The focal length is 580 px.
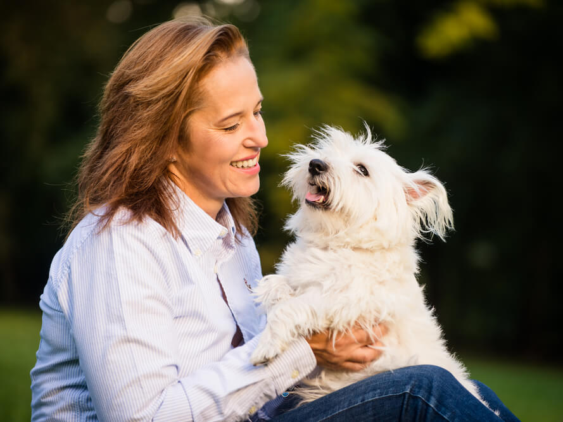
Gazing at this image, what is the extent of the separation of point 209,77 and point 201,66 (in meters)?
0.06

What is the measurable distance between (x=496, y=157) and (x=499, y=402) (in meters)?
11.8

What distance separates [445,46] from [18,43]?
741cm

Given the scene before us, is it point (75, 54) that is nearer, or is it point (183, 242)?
point (183, 242)

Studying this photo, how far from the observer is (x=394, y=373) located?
84.7 inches

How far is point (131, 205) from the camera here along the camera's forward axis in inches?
92.8

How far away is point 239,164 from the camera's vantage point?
2684mm

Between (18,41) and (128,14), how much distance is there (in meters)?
6.78

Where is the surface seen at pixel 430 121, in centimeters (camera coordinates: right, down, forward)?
(358, -214, 1404)

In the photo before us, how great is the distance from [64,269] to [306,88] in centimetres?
1005

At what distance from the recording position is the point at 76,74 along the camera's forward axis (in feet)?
48.7

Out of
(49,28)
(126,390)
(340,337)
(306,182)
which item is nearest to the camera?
(126,390)

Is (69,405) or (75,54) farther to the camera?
(75,54)

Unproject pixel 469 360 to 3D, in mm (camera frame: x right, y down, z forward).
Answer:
(4002, 3180, 12467)

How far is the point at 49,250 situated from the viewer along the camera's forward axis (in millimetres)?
20114

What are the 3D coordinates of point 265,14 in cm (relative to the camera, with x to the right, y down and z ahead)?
(-39, -466, 1386)

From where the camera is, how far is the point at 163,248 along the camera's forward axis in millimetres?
2293

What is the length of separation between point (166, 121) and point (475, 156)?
12.4 meters

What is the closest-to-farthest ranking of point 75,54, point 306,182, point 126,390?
point 126,390 < point 306,182 < point 75,54

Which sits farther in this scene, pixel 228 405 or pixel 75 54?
pixel 75 54

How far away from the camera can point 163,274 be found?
2.24 metres

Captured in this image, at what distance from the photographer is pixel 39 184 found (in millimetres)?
17387

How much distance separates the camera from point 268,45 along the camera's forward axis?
41.5ft
